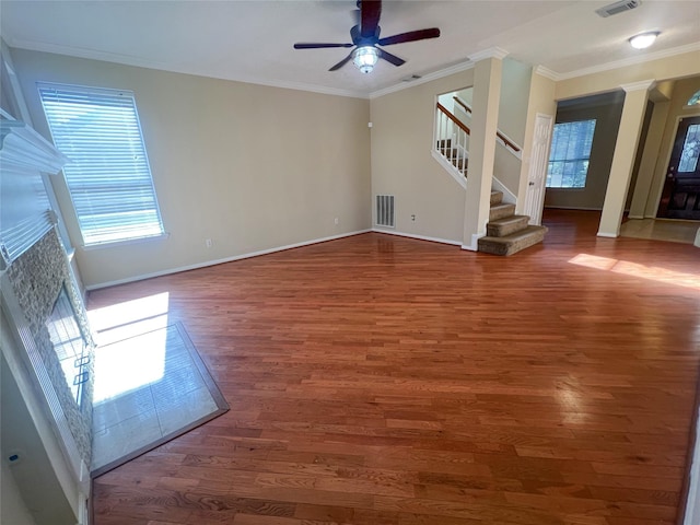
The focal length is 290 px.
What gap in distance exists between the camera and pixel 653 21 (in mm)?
3145

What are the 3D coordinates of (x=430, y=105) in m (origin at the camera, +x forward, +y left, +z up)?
(4.76, -1.30, 2.54)

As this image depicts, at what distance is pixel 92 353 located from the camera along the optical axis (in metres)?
2.14

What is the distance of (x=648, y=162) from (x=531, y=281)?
620cm

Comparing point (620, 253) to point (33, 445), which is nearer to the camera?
point (33, 445)

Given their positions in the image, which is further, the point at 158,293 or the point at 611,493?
the point at 158,293

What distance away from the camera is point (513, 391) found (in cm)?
174

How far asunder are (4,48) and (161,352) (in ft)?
10.3

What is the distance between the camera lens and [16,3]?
2.24 metres

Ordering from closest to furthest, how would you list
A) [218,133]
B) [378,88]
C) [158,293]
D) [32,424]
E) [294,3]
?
[32,424] < [294,3] < [158,293] < [218,133] < [378,88]

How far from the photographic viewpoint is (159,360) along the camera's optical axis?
2186 millimetres

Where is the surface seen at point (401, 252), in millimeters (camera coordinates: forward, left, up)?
(4730, -835, 167)

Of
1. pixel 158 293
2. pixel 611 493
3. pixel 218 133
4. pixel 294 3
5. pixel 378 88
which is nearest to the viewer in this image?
pixel 611 493

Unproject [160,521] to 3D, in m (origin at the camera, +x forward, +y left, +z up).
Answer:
(1.16, 0.75, -1.02)

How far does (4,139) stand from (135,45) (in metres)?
2.88

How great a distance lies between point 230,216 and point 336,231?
2.07 meters

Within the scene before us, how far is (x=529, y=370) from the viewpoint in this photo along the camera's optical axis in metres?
1.92

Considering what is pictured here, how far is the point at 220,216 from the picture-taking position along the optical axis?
4363 mm

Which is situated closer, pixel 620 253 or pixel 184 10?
pixel 184 10

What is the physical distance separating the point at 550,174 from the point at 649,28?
569 cm

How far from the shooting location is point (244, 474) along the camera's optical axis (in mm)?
1329

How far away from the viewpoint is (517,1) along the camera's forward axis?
2568 millimetres

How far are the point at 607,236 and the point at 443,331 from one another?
4.62m
